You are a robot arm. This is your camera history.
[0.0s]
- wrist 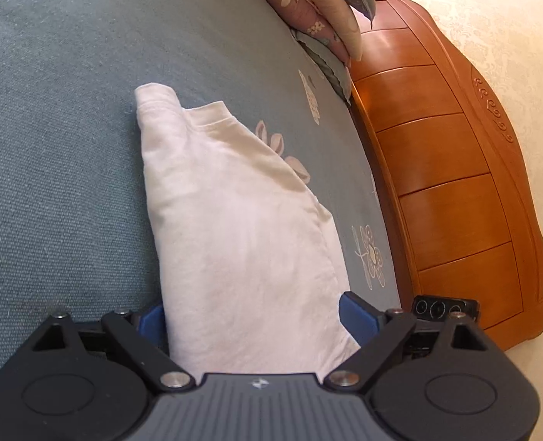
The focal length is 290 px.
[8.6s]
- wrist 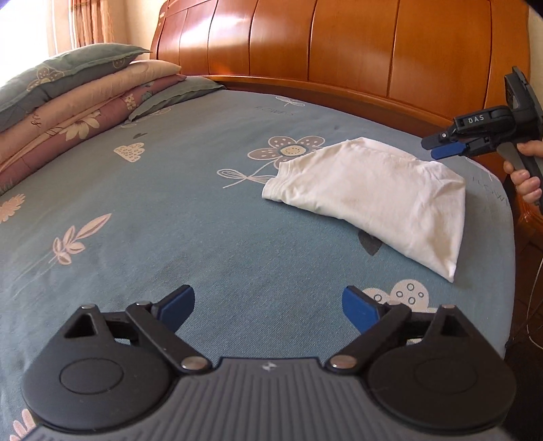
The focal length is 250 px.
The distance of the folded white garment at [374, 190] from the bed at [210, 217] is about 0.226 metres.
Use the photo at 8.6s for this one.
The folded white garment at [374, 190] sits 0.331 metres from the camera.
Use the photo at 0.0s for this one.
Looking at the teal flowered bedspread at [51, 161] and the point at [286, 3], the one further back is the point at [286, 3].
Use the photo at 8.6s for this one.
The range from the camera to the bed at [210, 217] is 0.324 metres.
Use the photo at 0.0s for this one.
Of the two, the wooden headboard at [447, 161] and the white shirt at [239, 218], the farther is the wooden headboard.
